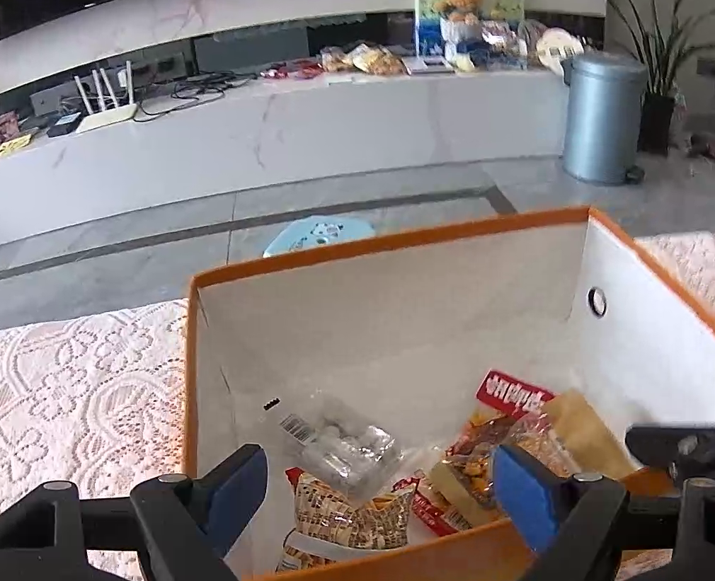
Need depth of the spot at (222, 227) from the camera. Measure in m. 1.45 meters
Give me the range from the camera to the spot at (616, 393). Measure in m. 0.36 meters
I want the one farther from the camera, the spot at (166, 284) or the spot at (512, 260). the spot at (166, 284)
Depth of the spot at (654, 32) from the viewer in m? 1.66 meters
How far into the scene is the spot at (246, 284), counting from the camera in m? 0.34 meters
